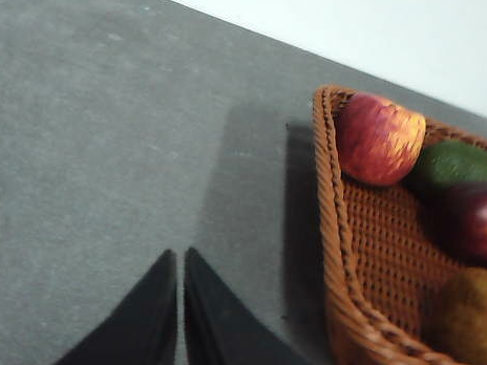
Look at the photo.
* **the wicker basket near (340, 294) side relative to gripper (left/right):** Right.
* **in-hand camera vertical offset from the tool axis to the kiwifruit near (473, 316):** Down: 3.9 inches.
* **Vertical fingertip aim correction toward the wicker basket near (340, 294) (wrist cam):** Down.
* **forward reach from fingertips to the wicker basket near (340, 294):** 2.9 inches.
